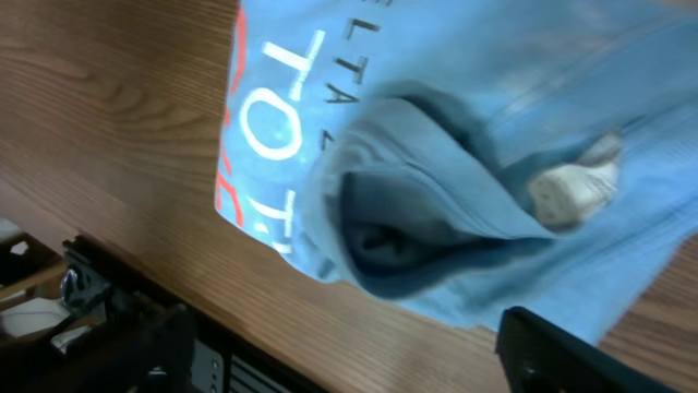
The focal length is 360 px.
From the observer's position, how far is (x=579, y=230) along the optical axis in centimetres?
15.0

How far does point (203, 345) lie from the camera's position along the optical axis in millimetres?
325

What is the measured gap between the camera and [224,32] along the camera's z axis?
23.3cm

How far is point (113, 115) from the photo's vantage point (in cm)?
31.3

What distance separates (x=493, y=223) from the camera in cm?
14.3

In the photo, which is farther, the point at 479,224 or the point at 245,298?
the point at 245,298

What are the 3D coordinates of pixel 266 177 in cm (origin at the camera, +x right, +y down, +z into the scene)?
(-4.2, -0.9, 18.8)

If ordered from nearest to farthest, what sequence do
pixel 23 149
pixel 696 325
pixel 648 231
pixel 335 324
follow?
pixel 648 231, pixel 696 325, pixel 335 324, pixel 23 149

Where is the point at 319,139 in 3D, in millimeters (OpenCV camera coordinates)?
(-13, -26, 167)

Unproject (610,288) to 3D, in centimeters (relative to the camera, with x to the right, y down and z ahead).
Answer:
(11.8, 4.2, 15.6)

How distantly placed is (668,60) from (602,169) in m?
0.040

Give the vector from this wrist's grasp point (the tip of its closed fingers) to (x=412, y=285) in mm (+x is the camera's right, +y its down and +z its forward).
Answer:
(27, 2, 49)

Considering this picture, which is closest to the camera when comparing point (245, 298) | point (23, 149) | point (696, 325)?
point (696, 325)

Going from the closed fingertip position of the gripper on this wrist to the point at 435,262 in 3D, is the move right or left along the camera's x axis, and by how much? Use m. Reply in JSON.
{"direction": "right", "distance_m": 0.040}

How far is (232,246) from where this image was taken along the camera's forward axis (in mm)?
300

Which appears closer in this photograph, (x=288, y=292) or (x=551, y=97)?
(x=551, y=97)

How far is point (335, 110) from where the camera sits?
0.157 m

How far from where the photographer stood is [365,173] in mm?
139

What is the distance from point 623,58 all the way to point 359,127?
0.301 ft

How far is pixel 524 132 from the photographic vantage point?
138 mm

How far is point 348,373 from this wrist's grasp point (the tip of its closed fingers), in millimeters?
224

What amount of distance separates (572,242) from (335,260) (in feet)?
0.344

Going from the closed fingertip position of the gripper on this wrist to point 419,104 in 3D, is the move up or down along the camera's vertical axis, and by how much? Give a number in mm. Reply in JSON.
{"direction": "up", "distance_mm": 72}

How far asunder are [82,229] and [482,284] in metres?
0.443

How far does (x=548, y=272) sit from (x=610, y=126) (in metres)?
0.073

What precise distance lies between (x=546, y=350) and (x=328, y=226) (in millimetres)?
82

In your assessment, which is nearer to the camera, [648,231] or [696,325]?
[648,231]
